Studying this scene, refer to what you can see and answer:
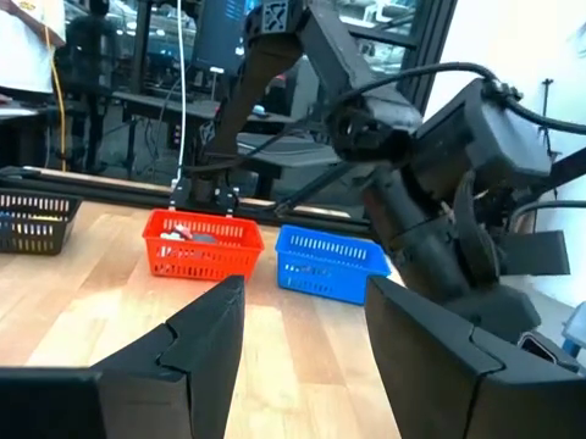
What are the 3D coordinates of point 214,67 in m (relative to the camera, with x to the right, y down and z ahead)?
(-0.279, -0.534, 1.375)

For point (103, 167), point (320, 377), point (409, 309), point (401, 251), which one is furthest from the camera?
point (103, 167)

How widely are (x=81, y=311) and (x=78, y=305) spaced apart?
1.2 cm

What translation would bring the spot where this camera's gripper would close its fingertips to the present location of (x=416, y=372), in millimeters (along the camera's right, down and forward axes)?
(21, 9, -33)

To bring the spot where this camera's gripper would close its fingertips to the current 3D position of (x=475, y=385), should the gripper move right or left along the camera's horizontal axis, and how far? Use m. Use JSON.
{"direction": "right", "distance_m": 0.024}

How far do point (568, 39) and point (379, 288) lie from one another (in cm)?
361.0

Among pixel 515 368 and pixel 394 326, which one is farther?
pixel 394 326

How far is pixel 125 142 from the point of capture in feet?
8.654

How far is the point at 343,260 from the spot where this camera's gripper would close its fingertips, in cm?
52.0

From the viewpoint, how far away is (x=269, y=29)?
18.47 inches

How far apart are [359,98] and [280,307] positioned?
0.267m

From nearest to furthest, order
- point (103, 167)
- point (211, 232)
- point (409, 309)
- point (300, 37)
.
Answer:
point (409, 309) < point (300, 37) < point (211, 232) < point (103, 167)

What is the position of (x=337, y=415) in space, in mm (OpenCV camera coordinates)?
(38, 169, 340)

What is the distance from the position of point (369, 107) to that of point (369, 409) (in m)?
0.267

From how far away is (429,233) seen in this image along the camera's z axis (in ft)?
1.005

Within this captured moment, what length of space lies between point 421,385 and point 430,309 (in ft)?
0.052

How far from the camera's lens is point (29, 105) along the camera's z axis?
1891 millimetres

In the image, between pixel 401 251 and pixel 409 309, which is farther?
pixel 401 251

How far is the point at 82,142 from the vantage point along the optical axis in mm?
2566

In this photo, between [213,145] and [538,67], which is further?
[538,67]

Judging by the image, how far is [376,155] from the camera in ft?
1.107

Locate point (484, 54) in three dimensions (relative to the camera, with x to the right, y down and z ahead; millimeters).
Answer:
(1407, -1225, 3011)

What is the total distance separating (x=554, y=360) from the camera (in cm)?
41.2

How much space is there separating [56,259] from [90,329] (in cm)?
16.4

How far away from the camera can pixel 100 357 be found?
1.112ft

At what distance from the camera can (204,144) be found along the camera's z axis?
66.8 cm

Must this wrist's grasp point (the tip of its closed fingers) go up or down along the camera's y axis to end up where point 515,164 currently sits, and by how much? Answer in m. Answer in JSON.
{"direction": "up", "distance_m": 0.055}
